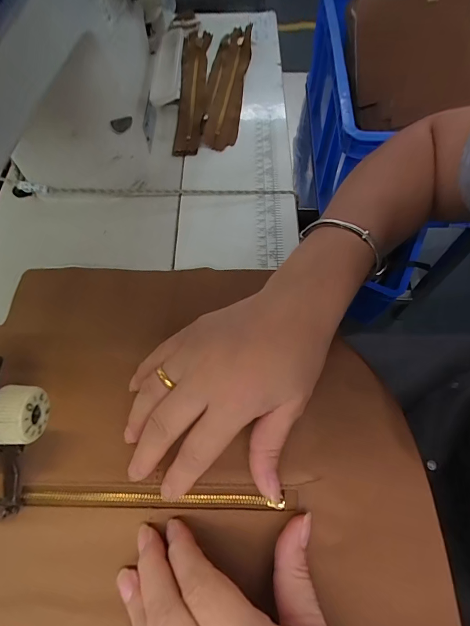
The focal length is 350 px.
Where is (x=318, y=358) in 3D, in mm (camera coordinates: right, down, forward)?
(51, 28, 212)

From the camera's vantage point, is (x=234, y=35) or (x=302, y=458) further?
(x=234, y=35)

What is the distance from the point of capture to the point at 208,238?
30.7cm

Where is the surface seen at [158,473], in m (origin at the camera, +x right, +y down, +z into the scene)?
(-0.050, 0.104, 0.226)

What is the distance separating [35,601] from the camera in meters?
0.197

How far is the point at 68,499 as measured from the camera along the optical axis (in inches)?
8.71

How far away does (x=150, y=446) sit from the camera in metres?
0.202

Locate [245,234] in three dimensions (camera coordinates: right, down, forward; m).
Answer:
(0.010, -0.071, 0.316)

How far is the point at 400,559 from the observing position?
0.203 m

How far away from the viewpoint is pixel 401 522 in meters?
0.213

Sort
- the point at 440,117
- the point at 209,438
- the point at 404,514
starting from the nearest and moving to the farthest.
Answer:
the point at 209,438 < the point at 404,514 < the point at 440,117

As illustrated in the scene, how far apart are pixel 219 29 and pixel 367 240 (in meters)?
0.403

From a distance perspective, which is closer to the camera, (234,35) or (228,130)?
(228,130)

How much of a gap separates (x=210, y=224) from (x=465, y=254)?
755 mm

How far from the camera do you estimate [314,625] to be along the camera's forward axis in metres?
0.175

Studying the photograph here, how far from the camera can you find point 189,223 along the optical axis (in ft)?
1.048

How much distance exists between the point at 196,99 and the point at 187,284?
0.247 metres

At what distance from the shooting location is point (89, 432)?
0.238 m

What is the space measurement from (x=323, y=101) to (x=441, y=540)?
0.704 metres

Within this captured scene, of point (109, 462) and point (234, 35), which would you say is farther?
point (234, 35)

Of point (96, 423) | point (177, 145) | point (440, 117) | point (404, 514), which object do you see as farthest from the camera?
point (177, 145)

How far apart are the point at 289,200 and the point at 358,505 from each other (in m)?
0.257

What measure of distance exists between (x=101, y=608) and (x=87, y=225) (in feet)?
0.939
